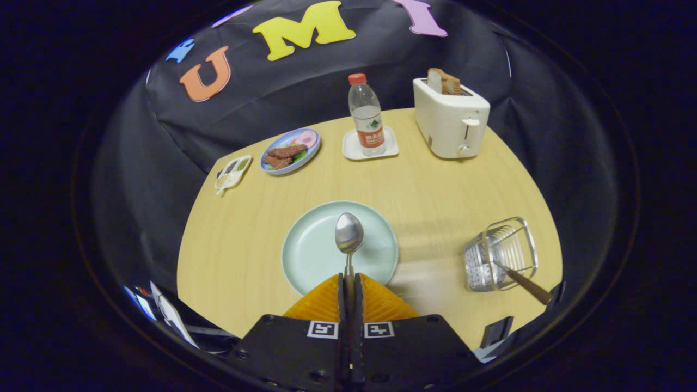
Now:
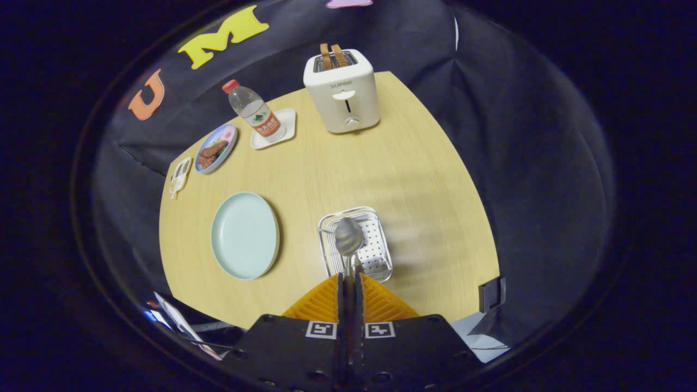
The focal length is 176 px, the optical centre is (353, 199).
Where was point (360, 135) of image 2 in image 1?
[463, 164]
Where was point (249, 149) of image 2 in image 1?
[339, 158]
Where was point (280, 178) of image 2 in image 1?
[389, 193]
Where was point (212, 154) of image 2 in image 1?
[288, 155]
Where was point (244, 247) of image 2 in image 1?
[333, 265]
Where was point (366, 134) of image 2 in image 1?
[468, 163]
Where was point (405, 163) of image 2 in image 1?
[501, 191]
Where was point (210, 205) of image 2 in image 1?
[278, 210]
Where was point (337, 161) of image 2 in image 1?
[448, 184]
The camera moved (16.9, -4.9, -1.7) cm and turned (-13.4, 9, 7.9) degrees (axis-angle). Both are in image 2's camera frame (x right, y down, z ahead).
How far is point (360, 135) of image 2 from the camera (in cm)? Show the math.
In image 1: (463, 164)
Lens distortion: too large to triangulate
Estimated depth ≈ 36.6 cm
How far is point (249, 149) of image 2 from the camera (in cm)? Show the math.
In image 1: (339, 158)
Lens distortion: too large to triangulate
Estimated depth ≈ 41.4 cm
